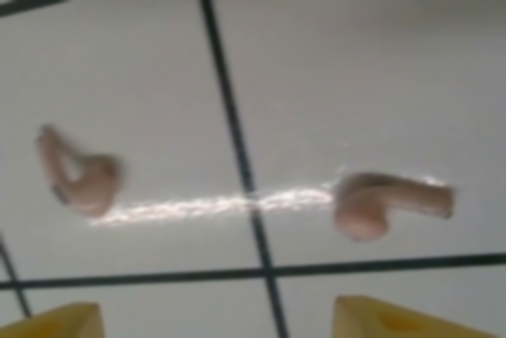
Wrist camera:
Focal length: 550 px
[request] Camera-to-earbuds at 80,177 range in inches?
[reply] Approximately 7.0 in
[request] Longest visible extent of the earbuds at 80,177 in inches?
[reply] Approximately 1.1 in
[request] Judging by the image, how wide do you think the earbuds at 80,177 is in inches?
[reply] Approximately 0.7 in
